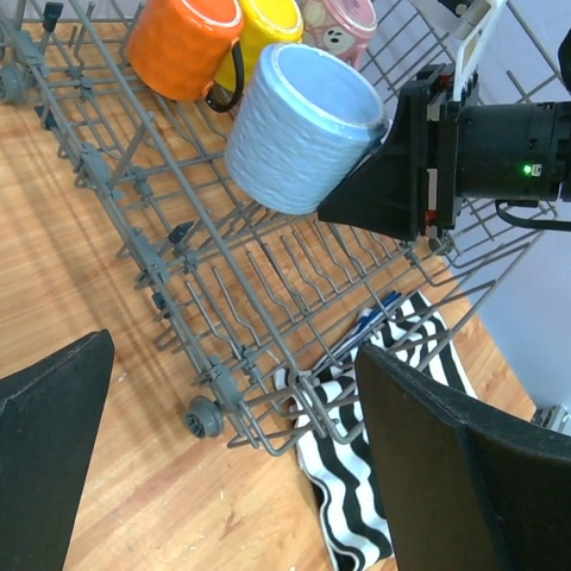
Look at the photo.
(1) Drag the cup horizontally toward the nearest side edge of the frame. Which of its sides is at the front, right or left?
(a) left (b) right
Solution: (a)
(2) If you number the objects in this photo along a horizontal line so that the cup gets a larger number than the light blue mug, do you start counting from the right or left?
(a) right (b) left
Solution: (a)
